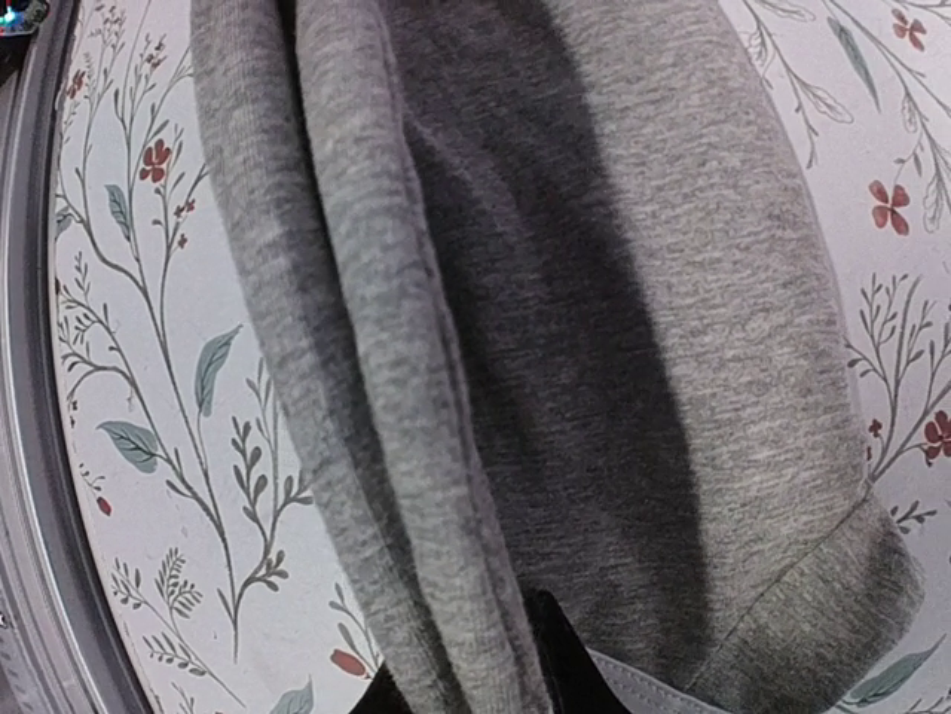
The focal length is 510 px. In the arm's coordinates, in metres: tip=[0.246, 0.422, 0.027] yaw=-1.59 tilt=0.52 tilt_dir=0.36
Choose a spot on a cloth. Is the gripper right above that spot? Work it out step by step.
Cloth: pixel (526, 238)
Spot straight below the gripper: (498, 582)
Error right in the picture ≈ 0.010 m
Error up in the picture ≈ 0.077 m
Picture right, in the arm's axes = (cos(yaw), sin(yaw)) = (cos(-1.59), sin(-1.59)) = (-0.019, -1.000)
Picture up, in the arm's axes = (-sin(yaw), cos(yaw)) = (1.000, -0.019)
Move = error right * picture right + error up * picture up = 0.010 * (-0.019, -1.000) + 0.077 * (1.000, -0.019) = (0.077, -0.011) m
Goal = tip + move = (0.246, 0.422) + (0.077, -0.011) = (0.323, 0.411) m
Length of the move = sqrt(0.077^2 + (-0.011)^2) = 0.078 m
Lined up (within 0.02 m)? 0.078 >= 0.02, so no
